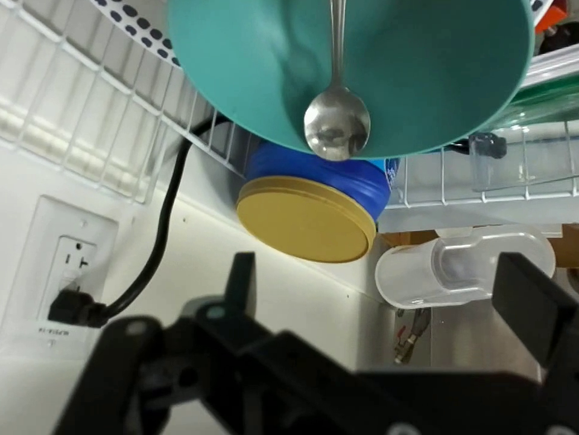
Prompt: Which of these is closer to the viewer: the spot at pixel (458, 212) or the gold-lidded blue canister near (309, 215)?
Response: Measured from the camera, the closer of the spot at pixel (458, 212) and the gold-lidded blue canister near (309, 215) is the gold-lidded blue canister near (309, 215).

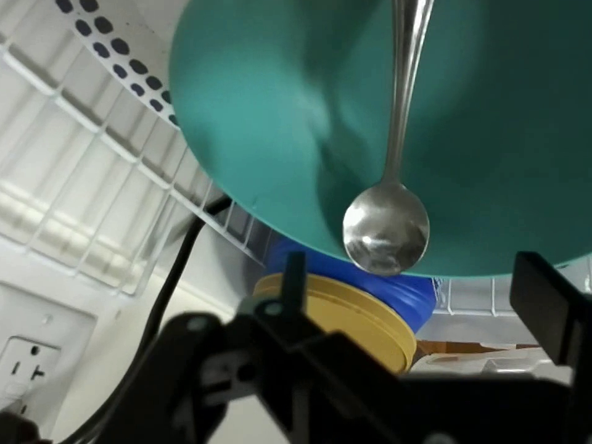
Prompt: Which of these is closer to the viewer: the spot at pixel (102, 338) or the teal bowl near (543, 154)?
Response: Measured from the camera, the closer of the spot at pixel (102, 338) and the teal bowl near (543, 154) is the teal bowl near (543, 154).

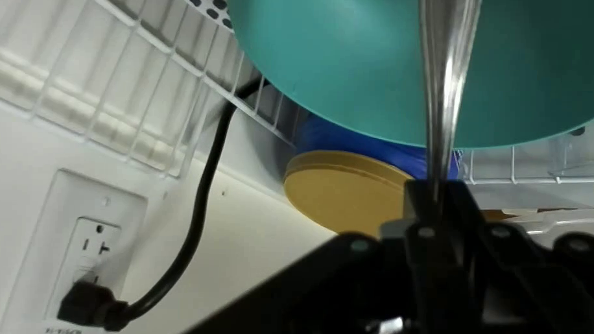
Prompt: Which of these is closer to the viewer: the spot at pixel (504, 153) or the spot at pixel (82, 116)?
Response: Measured from the camera, the closer of the spot at pixel (504, 153) and the spot at pixel (82, 116) is the spot at pixel (82, 116).

